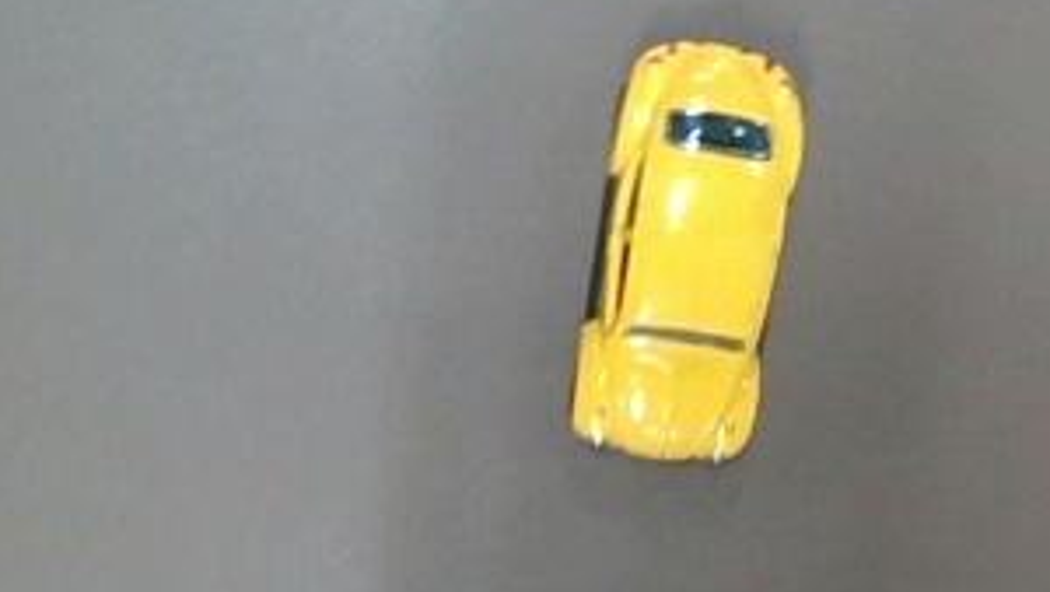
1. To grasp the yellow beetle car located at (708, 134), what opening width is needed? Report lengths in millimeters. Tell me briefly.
Approximately 44 mm.
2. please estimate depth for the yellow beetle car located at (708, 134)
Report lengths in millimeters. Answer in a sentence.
I'd estimate 327 mm.
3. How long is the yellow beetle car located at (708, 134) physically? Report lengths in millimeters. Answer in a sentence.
I'd put the yellow beetle car located at (708, 134) at 105 mm.
